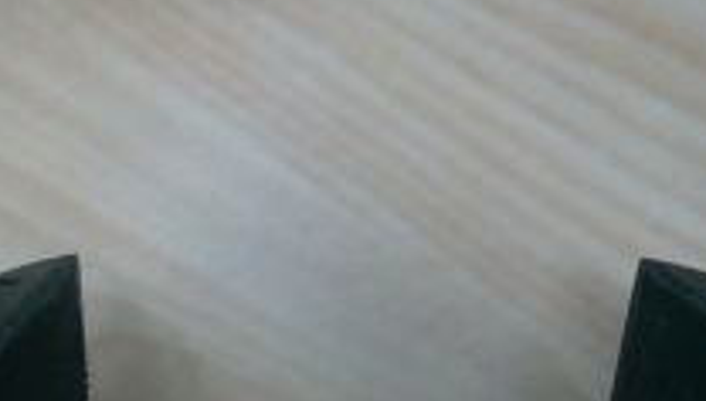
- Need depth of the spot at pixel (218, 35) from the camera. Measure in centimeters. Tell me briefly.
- Looking through the camera, the spot at pixel (218, 35) is about 14.5 cm away.
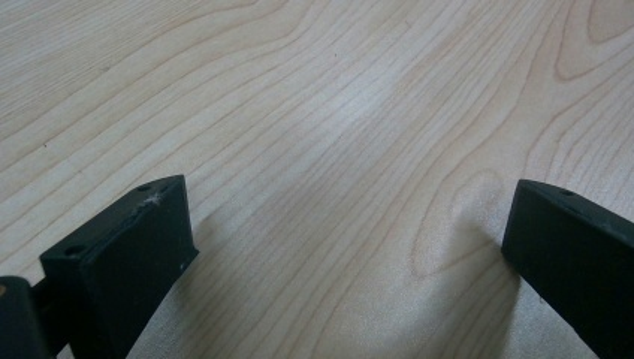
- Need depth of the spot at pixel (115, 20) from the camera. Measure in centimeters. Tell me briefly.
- Looking through the camera, the spot at pixel (115, 20) is about 13.7 cm away.
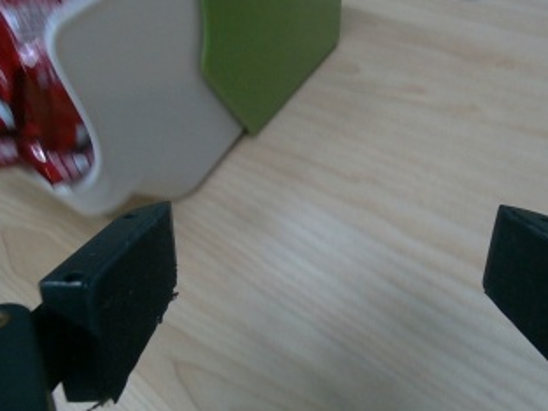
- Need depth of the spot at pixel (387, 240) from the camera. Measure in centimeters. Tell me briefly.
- Looking through the camera, the spot at pixel (387, 240) is about 18.8 cm away.
